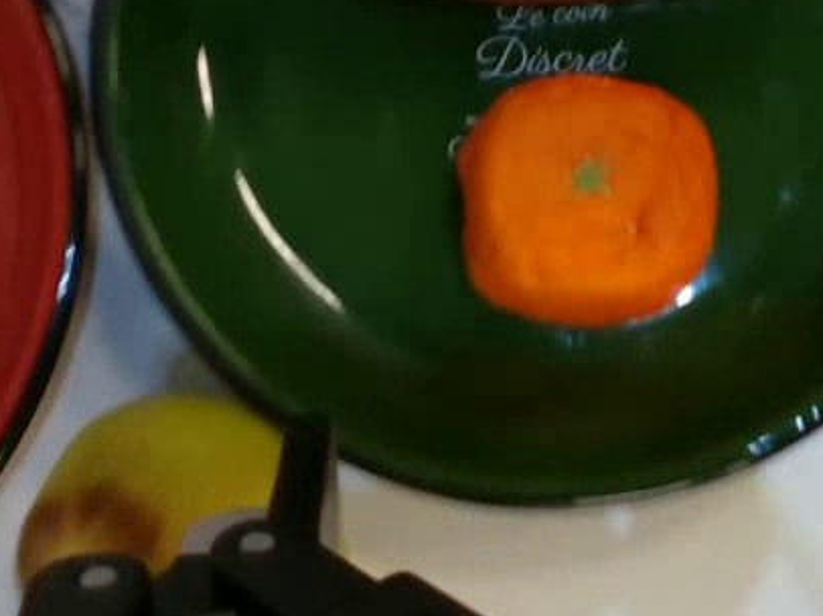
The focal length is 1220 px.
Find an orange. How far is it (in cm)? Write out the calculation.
Location: (588, 199)
Opposite edges: (463, 200), (716, 200)
Size in pixels = 716 − 463 = 253 px
Real size ≈ 5.8 cm
Distance = focal length × real size ÷ size in pixels = 1220 × 5.8 ÷ 253 = 28.0 cm
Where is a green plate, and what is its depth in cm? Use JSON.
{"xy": [256, 114], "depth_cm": 33.2}
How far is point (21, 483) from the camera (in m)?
0.33
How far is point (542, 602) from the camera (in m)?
0.31
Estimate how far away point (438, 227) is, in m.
0.32
